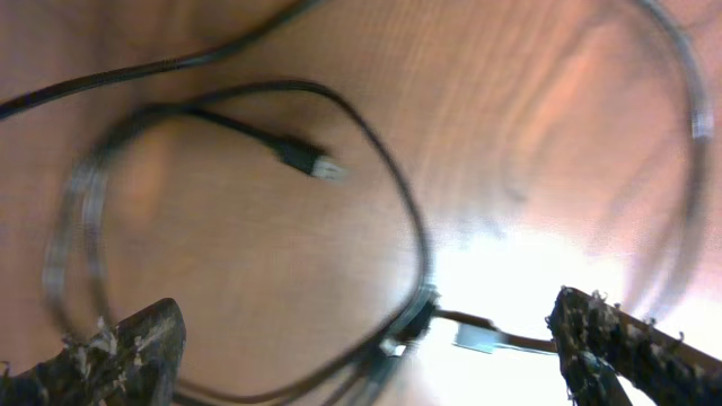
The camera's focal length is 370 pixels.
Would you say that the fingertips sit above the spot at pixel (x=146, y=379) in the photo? Yes.
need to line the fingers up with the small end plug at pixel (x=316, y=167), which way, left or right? Left.
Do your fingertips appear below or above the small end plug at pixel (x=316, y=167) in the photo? Below.
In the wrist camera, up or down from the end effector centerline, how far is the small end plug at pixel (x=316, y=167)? Up: 0.7 cm.
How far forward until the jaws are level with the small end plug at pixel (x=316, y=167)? 11.1 cm.
